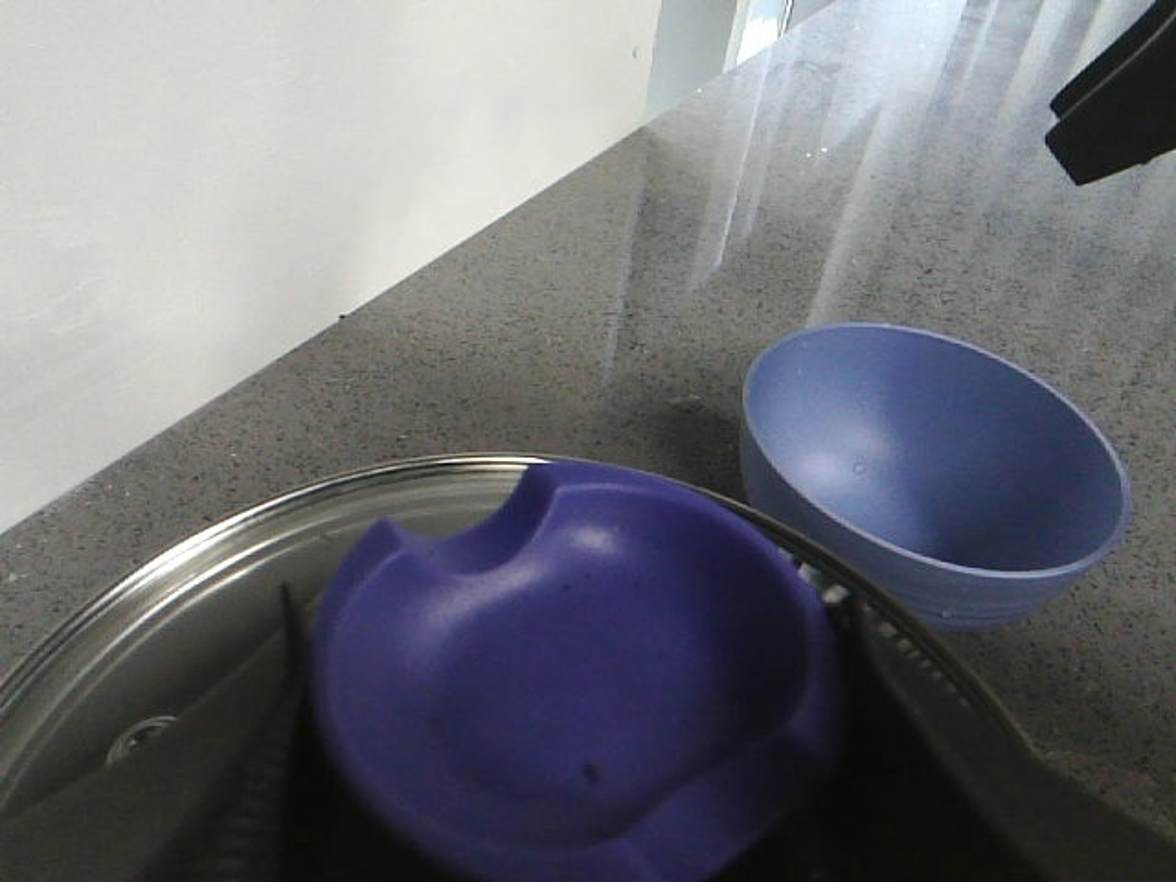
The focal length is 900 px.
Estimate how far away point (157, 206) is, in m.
0.350
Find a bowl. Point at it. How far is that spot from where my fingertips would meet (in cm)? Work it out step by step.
Where the fingertips would meet: at (585, 662), depth ≈ 11.6 cm
Bowl: at (936, 469), depth ≈ 41.6 cm
Ahead = object depth − fingertip depth = 41.6 − 11.6 = 30.0 cm
Right of the fingertips ≈ 15.9 cm
Down from the fingertips ≈ -0.3 cm
Distance = √(ahead² + right² + down²) = √(30.0² + 15.9² + (-0.3)²) = 34.0 cm
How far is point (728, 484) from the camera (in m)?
0.412
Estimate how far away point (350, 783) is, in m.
0.088
